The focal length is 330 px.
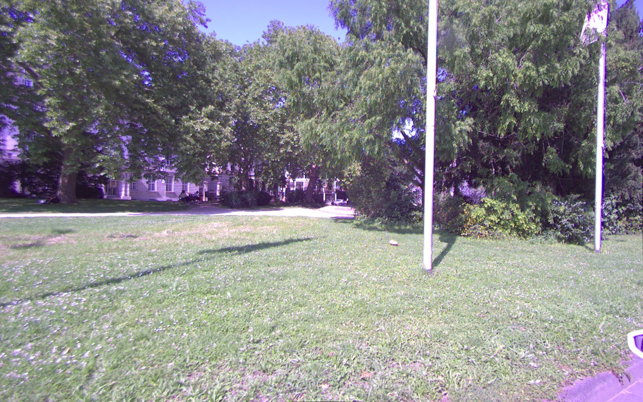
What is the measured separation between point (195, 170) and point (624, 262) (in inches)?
864

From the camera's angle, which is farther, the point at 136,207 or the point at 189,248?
the point at 136,207

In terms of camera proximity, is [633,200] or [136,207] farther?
[136,207]

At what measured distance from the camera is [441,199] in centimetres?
1248

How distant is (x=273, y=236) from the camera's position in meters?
9.24

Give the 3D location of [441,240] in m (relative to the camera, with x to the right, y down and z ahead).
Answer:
(3.57, 1.07, 10.02)

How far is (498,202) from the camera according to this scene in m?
11.0

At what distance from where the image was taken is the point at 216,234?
872cm

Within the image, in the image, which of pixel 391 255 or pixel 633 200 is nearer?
pixel 391 255

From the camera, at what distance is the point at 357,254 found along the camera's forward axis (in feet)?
23.5

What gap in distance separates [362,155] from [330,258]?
33.4 ft

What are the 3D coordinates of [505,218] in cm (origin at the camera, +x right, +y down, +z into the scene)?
(614, 49, 1116)

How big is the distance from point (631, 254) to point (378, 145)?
730 cm

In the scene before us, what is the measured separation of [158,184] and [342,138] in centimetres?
5863

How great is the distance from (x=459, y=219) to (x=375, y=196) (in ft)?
16.3

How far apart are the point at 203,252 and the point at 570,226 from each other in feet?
36.8

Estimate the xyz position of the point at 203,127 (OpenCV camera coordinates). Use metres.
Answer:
(-8.18, -4.94, 22.44)

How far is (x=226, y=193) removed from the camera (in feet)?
95.8

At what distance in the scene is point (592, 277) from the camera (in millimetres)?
5903

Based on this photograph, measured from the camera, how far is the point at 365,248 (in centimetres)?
807

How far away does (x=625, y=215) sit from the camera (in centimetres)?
1653

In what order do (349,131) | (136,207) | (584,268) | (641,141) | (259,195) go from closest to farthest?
(584,268), (349,131), (641,141), (136,207), (259,195)

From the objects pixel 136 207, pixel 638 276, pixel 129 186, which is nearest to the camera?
pixel 638 276
